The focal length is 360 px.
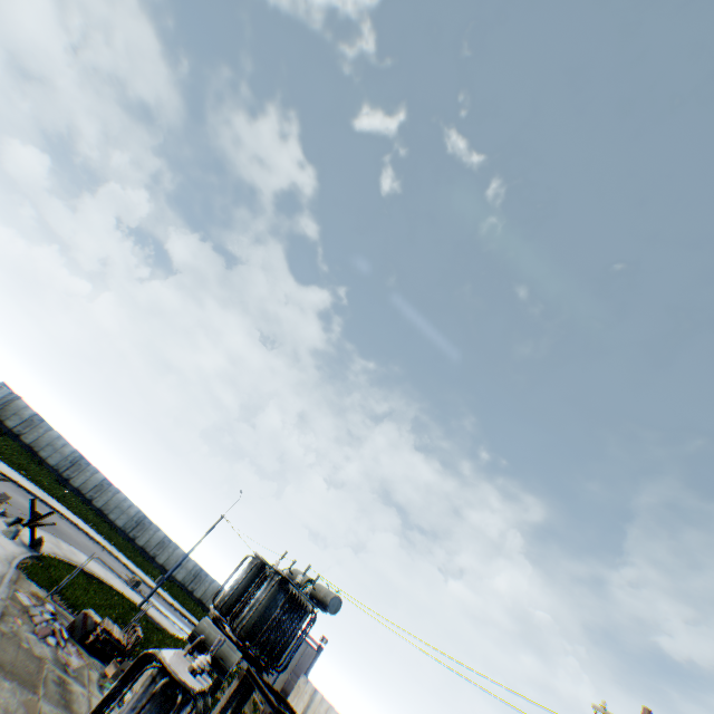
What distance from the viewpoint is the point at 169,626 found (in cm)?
2780

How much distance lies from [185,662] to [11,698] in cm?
419

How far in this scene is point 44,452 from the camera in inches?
1660

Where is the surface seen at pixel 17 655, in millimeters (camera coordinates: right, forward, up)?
(-10415, 10945, -9150)

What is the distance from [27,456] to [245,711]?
34.1m

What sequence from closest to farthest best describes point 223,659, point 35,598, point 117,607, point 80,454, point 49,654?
point 223,659 → point 49,654 → point 35,598 → point 117,607 → point 80,454

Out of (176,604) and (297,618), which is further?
(176,604)

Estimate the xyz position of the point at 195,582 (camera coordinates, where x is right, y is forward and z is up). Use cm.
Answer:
(-2228, 4934, -3123)

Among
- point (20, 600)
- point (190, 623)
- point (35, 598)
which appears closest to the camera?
point (20, 600)

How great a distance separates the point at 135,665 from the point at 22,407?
45.9 meters

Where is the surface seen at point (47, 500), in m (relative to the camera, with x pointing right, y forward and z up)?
(-26.08, 30.08, -12.08)

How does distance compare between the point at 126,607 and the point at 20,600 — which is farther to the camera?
the point at 126,607

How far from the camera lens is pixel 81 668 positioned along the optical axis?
43.2 feet

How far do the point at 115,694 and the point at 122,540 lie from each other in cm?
4026

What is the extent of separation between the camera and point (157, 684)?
29.1 ft

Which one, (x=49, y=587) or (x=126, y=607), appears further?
(x=126, y=607)

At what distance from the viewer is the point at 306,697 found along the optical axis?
31203 mm

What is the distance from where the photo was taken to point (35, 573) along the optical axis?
16.8m

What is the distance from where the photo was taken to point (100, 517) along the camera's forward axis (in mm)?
42719

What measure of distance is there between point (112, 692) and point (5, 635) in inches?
199

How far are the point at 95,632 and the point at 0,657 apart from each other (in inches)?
248

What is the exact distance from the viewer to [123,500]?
45938mm

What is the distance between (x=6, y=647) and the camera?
10.8 metres
